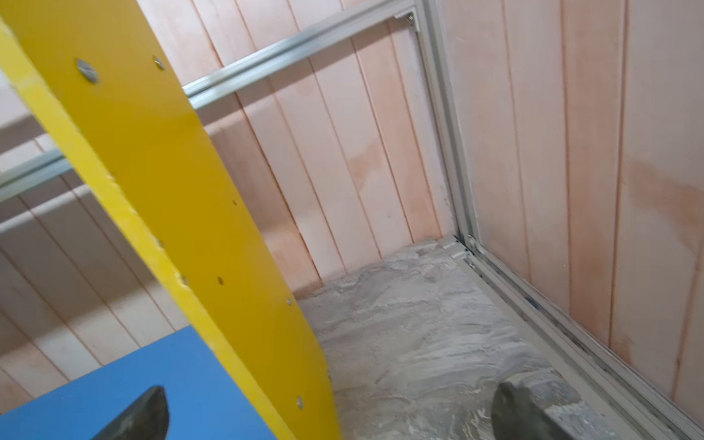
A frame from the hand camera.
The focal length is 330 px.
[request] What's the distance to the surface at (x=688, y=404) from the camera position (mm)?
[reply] Around 343mm
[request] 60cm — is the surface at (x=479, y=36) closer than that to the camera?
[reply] Yes
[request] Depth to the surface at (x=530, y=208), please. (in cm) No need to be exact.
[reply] Around 45cm
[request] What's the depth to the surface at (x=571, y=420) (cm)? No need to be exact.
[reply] Around 34cm
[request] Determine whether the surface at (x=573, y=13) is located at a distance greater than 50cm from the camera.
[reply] No
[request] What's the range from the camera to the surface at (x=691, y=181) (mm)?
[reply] Around 259mm
